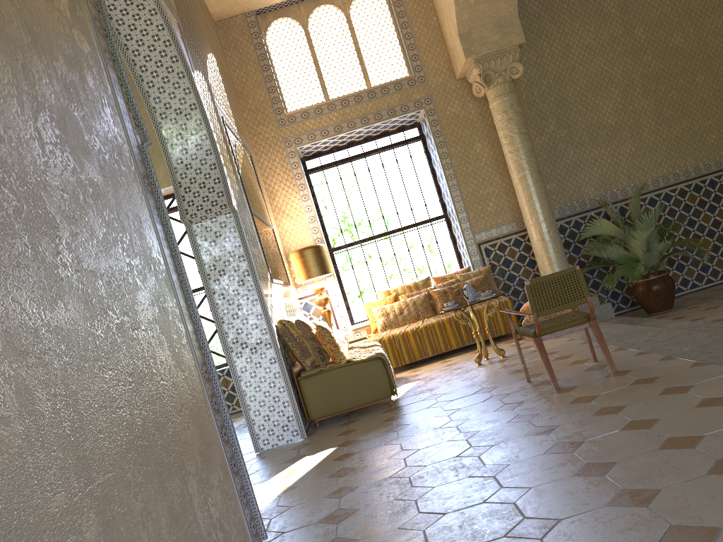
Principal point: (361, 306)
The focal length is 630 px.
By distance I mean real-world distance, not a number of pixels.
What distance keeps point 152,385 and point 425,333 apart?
28.5ft

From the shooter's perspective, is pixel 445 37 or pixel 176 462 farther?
pixel 445 37

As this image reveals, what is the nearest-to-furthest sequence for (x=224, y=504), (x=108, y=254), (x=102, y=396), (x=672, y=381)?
1. (x=102, y=396)
2. (x=108, y=254)
3. (x=224, y=504)
4. (x=672, y=381)

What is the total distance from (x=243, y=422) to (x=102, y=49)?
8133mm

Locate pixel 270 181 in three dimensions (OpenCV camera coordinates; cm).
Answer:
(-192, -261, 1311)

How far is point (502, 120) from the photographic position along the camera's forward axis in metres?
12.3

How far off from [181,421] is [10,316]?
1.61 m

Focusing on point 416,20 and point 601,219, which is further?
point 416,20

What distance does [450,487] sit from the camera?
4.65 meters

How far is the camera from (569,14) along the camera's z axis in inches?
515

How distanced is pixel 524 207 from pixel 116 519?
10999 millimetres

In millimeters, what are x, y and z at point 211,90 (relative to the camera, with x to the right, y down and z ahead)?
(-2242, -3218, 9343)

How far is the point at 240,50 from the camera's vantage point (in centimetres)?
1309

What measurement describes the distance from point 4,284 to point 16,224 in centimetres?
34

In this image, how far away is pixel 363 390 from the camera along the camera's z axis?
852 centimetres

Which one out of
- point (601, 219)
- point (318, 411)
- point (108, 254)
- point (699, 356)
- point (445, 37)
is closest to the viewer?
point (108, 254)

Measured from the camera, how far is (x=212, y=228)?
8127 millimetres

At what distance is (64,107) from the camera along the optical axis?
340 centimetres

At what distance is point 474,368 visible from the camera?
9.71m

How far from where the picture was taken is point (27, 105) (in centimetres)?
294

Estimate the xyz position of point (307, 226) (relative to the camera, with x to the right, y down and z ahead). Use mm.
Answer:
(-1134, -1660, 13128)

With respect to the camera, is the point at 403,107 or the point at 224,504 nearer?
the point at 224,504

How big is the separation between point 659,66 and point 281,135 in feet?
26.4
